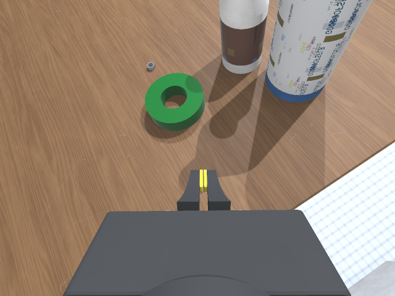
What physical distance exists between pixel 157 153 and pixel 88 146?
0.090m

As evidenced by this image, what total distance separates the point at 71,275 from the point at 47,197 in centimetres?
9.3

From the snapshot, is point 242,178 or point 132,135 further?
point 132,135

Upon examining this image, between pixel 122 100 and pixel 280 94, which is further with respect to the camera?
pixel 122 100

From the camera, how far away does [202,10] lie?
1.195 feet

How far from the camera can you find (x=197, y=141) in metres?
0.283

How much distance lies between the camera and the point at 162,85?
0.973ft

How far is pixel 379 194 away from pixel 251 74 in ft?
3.506

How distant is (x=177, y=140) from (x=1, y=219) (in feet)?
0.719

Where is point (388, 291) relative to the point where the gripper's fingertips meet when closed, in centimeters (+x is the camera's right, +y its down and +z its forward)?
(57.6, 42.0, 57.2)

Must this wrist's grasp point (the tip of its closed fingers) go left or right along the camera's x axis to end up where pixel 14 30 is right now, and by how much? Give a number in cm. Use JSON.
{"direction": "left", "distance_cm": 30.6}

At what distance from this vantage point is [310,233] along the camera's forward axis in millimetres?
97

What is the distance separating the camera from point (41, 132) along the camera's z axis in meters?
0.318

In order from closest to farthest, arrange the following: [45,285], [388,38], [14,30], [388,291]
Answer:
1. [45,285]
2. [388,38]
3. [14,30]
4. [388,291]

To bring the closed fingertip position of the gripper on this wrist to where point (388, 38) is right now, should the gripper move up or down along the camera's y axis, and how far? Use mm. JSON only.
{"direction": "up", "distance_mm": 153}

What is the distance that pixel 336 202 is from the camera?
1.060 meters

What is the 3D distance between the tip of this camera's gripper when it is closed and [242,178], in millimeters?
97

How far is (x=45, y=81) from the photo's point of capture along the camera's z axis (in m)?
0.352

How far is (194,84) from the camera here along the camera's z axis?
0.954 ft

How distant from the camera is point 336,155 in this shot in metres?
0.255

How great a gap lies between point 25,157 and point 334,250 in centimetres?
110.9

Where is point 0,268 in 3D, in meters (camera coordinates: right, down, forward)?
(-0.207, 0.127, 0.257)

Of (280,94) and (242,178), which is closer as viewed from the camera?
(242,178)

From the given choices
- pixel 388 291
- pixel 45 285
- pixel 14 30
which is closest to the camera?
pixel 45 285

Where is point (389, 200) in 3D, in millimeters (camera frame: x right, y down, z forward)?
(814, 221, 1036)

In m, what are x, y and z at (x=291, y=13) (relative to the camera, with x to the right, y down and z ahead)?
(0.075, -0.107, 0.195)

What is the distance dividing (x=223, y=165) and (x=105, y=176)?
13.6 centimetres
